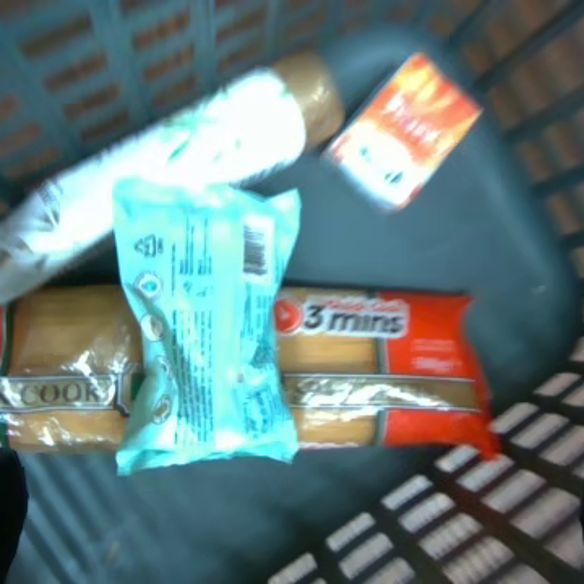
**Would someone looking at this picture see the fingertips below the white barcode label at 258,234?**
Yep.

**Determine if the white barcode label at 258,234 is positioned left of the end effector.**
Yep.

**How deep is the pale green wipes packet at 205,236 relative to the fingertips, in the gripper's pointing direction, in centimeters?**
13.5 cm.

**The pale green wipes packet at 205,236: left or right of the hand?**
Left.

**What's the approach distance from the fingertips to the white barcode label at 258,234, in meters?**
0.140 m.

